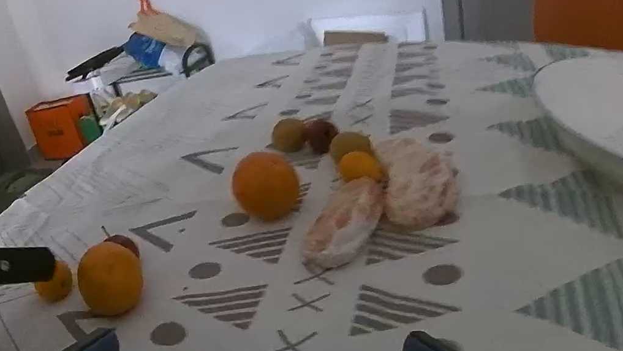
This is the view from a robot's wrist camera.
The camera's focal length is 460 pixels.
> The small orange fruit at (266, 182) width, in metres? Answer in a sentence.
To grasp the small orange fruit at (266, 182), the gripper must open about 0.039 m.
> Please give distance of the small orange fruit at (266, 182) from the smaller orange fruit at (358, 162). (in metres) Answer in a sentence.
The vector from the small orange fruit at (266, 182) to the smaller orange fruit at (358, 162) has a length of 0.061 m.
